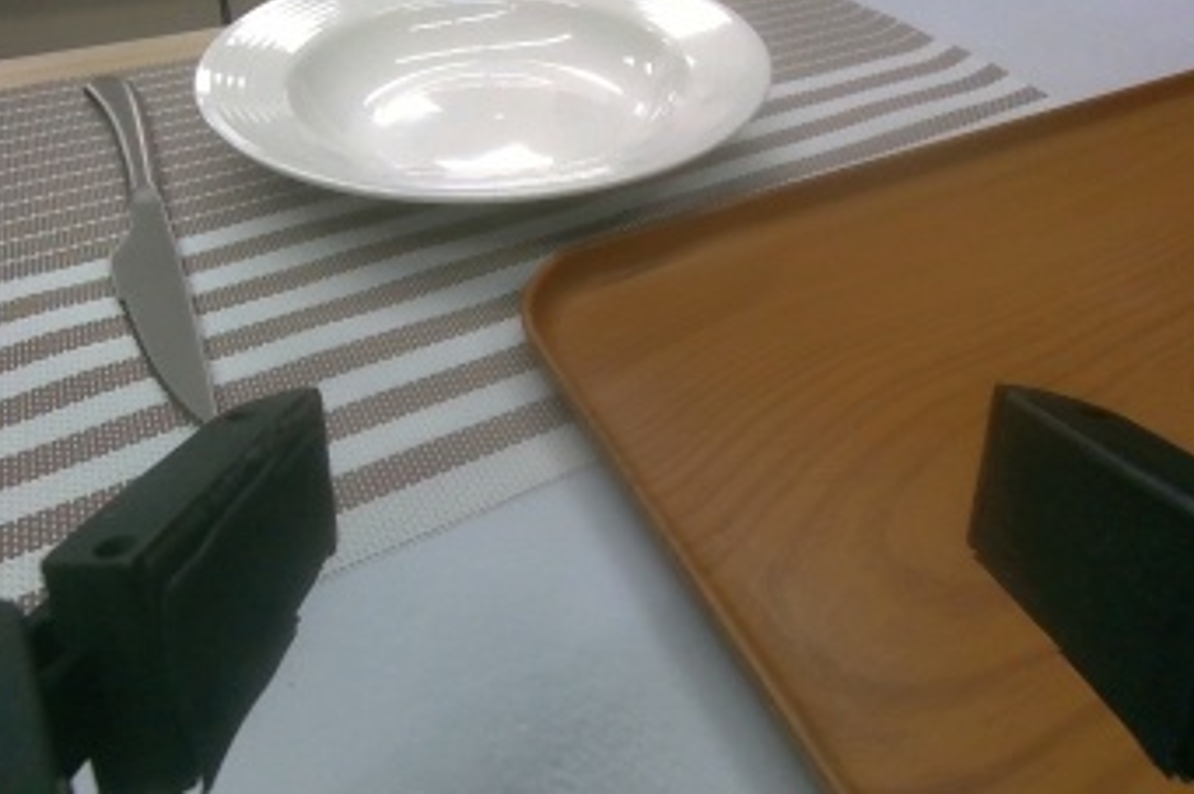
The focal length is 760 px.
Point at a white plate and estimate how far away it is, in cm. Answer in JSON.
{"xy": [446, 82], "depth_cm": 32.8}
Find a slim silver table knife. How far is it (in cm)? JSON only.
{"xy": [152, 292], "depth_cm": 23.3}
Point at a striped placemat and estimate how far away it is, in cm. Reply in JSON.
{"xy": [358, 292], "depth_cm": 23.8}
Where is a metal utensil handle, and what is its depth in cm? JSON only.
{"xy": [110, 92], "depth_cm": 32.4}
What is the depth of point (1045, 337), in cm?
22.6
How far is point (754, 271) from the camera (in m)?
0.245
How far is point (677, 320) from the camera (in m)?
0.227
